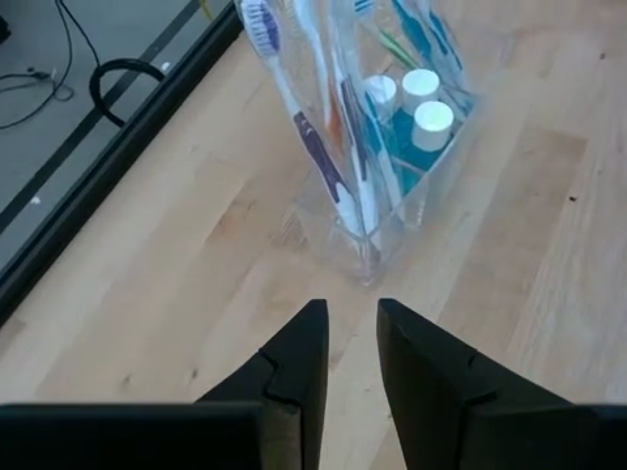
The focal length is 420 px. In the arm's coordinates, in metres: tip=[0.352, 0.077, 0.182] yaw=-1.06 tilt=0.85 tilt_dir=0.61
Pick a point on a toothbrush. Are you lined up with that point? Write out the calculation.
Toothbrush: at (271, 47)
Going straight down, the gripper lands at: (361, 403)
Offset right in the image ≈ -0.036 m
Offset up in the image ≈ 0.157 m
Image right, in the arm's axes = (cos(yaw), sin(yaw)) = (cos(-1.06), sin(-1.06)) = (0.489, -0.872)
Image up, in the arm's axes = (-sin(yaw), cos(yaw)) = (0.872, 0.489)
Move = offset right * image right + offset up * image up = -0.036 * (0.489, -0.872) + 0.157 * (0.872, 0.489) = (0.119, 0.108) m
New position = tip + move = (0.352, 0.077) + (0.119, 0.108) = (0.471, 0.185) m
Distance to move = sqrt(0.119^2 + 0.108^2) = 0.161 m
Lined up (within 0.02 m)? 0.161 >= 0.02, so no
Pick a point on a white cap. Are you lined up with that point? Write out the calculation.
White cap: at (433, 112)
Going straight down, the gripper lands at: (361, 403)
Offset right in the image ≈ 0.051 m
Offset up in the image ≈ 0.147 m
Image right, in the arm's axes = (cos(yaw), sin(yaw)) = (cos(-1.06), sin(-1.06)) = (0.489, -0.872)
Image up, in the arm's axes = (-sin(yaw), cos(yaw)) = (0.872, 0.489)
Move = offset right * image right + offset up * image up = 0.051 * (0.489, -0.872) + 0.147 * (0.872, 0.489) = (0.153, 0.027) m
New position = tip + move = (0.352, 0.077) + (0.153, 0.027) = (0.505, 0.104) m
Distance to move = sqrt(0.153^2 + 0.027^2) = 0.155 m
Lined up (within 0.02 m)? 0.155 >= 0.02, so no
